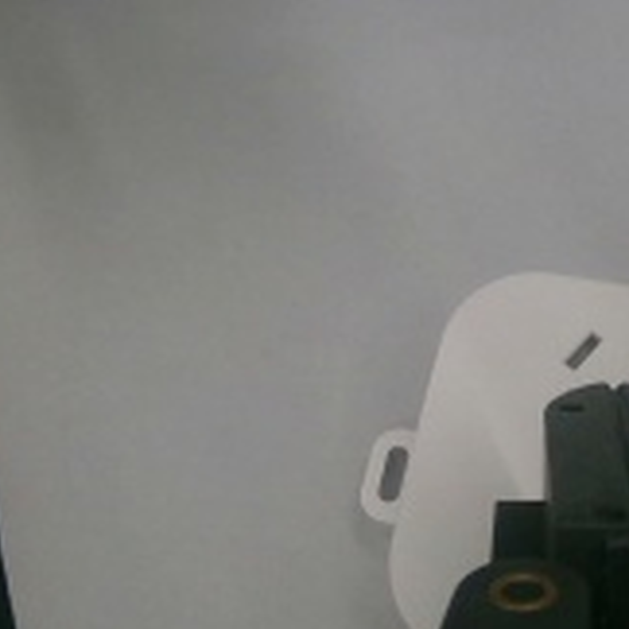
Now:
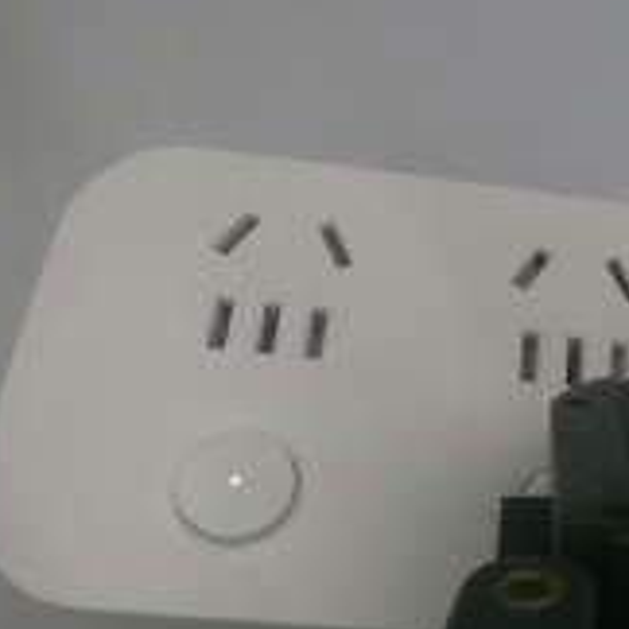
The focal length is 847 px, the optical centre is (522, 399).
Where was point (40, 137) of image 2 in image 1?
[385, 238]
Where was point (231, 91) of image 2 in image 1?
[539, 198]
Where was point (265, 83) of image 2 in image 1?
[568, 191]
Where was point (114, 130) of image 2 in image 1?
[443, 232]
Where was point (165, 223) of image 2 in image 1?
[525, 338]
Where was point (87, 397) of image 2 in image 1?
[470, 487]
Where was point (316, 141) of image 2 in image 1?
[612, 246]
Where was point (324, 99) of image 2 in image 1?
[618, 206]
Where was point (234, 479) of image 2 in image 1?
hidden
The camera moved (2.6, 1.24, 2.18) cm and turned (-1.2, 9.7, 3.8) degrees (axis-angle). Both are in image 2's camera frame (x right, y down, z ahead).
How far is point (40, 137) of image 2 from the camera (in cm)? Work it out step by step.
Match in image 1: (385, 238)
Lens distortion: small
With the camera's turn undone = (385, 238) rotated by (1.2, -9.7, -3.8) degrees = (220, 227)
Disparity in x = 220 − 40 = 180 px
Pixels from centre = 220 − 522 = -302 px
Depth = (focal length × move right − pixels from centre × move ahead) / disparity = (847 × 2.6 − (-302) × 2.18) / 180 = (2202.2 − (-658.36)) / 180 = 2860.56 / 180 = 15.9 cm
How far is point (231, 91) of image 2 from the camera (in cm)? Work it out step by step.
Match in image 1: (539, 198)
Lens distortion: small
With the camera's turn undone = (539, 198) rotated by (1.2, -9.7, -3.8) degrees = (380, 181)
Disparity in x = 380 − 231 = 149 px
Pixels from centre = 380 − 522 = -142 px
Depth = (focal length × move right − pixels from centre × move ahead) / disparity = (847 × 2.6 − (-142) × 2.18) / 149 = (2202.2 − (-309.56)) / 149 = 2511.76 / 149 = 16.9 cm
